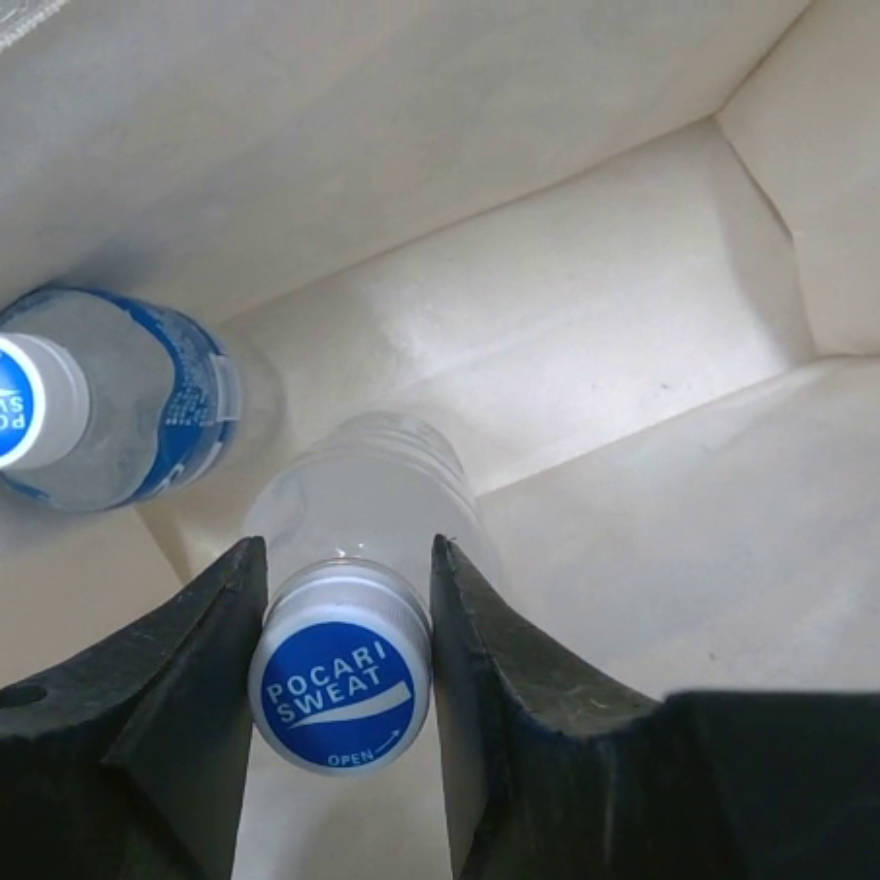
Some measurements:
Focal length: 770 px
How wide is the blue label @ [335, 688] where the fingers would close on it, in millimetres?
around 24 millimetres

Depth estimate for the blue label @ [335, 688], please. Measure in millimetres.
around 119 millimetres

